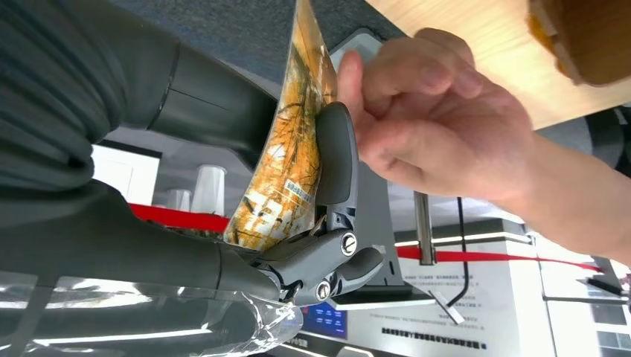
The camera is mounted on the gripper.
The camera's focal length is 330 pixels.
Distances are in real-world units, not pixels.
[INFO] direct distance point <417, 297>–point <591, 59>: 152 centimetres
[INFO] camera-to-point <417, 297> distance: 153 centimetres
[INFO] point <423, 206> vs point <591, 59> nearer camera: point <591, 59>
[INFO] point <585, 71> depth from viewpoint: 18 centimetres
[INFO] point <331, 39> distance from viewpoint: 169 centimetres
[INFO] straight-line distance point <585, 71> to point <331, 39>: 164 centimetres
